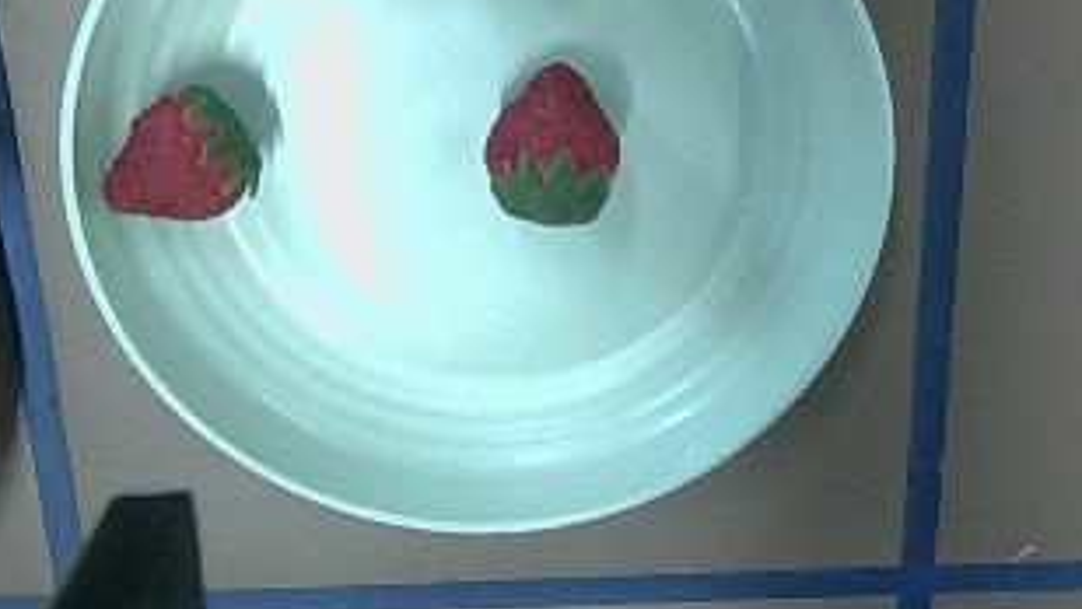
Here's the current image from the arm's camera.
Set the gripper width for the strawberry at column 555, row 152: how wide is it? Answer: ~3.2 cm
